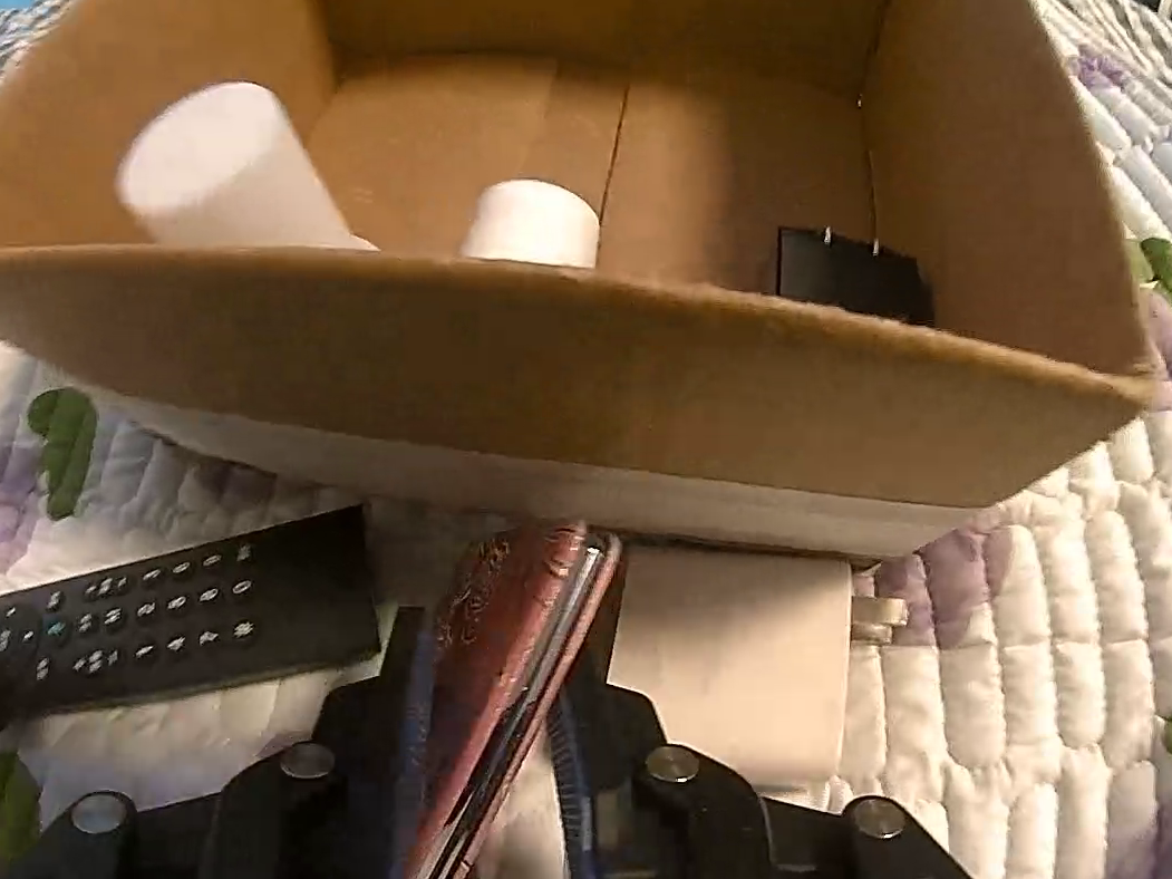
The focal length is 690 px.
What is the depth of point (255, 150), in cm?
10.1
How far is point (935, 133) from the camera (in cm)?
13.5
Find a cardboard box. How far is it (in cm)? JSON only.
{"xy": [733, 28], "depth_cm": 20.1}
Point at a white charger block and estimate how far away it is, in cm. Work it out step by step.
Pixel: (522, 219)
Opposite edges: (474, 215), (599, 227)
Apparent span = √((599 − 474)² + (227 − 215)²) = 126 px
Actual span ≈ 3.3 cm
Distance from the camera = focal length × actual span / apparent span = 690 × 3.3 / 126 = 18.1 cm
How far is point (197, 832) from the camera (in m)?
0.067
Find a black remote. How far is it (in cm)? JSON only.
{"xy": [268, 601], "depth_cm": 15.6}
